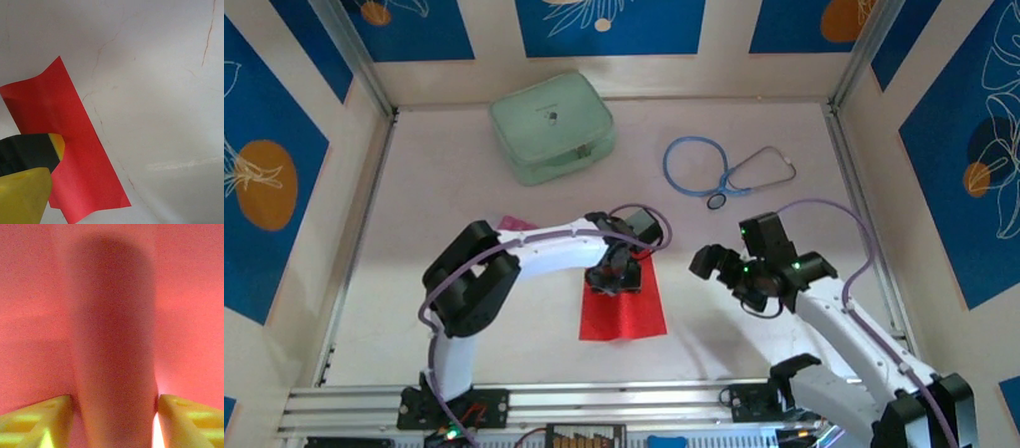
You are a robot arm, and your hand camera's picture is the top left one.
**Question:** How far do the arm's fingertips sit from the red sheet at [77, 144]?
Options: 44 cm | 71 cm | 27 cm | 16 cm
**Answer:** 16 cm

